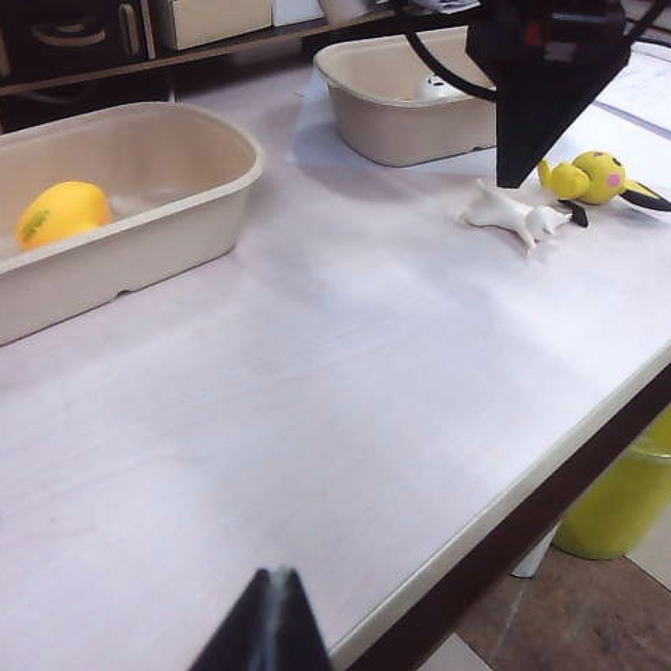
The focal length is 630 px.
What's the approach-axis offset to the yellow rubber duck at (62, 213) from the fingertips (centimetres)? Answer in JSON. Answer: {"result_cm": 22.2}
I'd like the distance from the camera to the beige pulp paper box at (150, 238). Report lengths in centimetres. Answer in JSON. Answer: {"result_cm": 28.6}
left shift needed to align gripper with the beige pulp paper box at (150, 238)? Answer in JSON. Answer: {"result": true}
